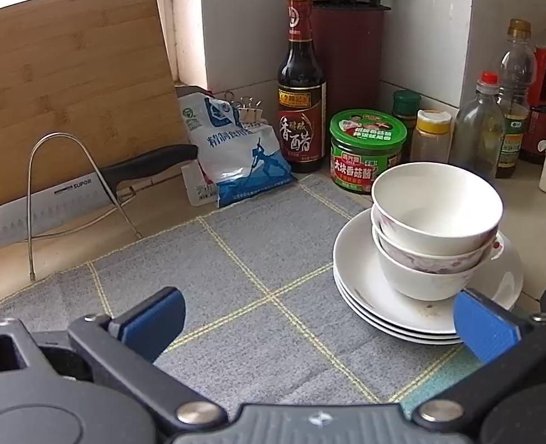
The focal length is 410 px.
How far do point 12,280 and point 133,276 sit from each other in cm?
16.4

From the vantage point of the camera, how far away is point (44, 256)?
1.497 ft

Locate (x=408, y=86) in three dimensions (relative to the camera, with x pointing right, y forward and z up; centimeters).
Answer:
(20.2, 57.5, 20.4)

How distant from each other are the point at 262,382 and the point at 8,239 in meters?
0.321

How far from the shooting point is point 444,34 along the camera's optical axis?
0.482 m

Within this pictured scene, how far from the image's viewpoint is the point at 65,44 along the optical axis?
40.1 cm

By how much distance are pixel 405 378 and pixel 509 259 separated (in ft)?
0.517

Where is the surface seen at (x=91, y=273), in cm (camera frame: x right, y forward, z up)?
(-20.5, 43.1, -6.0)

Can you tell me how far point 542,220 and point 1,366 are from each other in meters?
0.574

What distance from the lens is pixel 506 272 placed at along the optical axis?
0.345 meters

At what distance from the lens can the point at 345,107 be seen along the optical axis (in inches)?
22.87

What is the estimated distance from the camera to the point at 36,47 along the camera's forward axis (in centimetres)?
38.2

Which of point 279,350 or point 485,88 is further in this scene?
point 485,88

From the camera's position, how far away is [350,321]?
1.197ft

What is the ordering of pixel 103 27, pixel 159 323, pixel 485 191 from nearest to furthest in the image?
1. pixel 159 323
2. pixel 485 191
3. pixel 103 27

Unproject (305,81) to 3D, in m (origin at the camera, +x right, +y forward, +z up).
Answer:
(0.040, 0.518, 0.184)

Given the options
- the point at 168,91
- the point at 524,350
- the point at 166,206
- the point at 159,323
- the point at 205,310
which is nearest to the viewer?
the point at 524,350

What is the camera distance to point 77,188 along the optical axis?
1.420 ft

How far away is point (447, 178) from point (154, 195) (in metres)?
0.387

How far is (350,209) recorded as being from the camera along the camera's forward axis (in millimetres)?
510

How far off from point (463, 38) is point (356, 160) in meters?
0.220

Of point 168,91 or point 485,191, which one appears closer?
point 485,191

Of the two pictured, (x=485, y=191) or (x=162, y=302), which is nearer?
(x=162, y=302)
